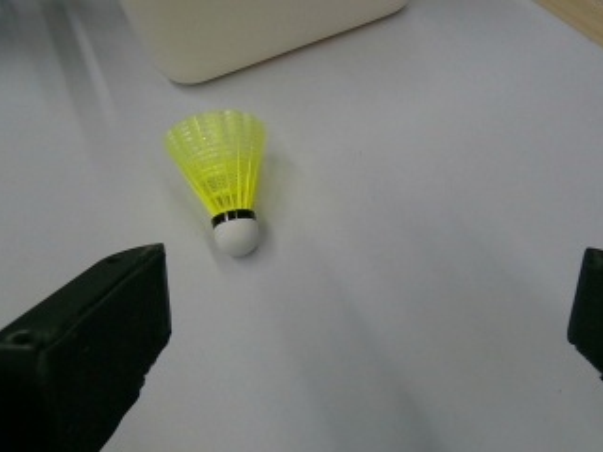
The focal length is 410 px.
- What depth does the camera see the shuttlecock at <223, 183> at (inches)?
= 9.6
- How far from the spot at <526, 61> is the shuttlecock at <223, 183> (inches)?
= 10.8
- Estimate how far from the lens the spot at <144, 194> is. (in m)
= 0.287
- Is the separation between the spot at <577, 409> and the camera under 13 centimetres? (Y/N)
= N
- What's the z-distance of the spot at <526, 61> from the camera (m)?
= 0.331
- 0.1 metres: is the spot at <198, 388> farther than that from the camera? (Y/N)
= Y
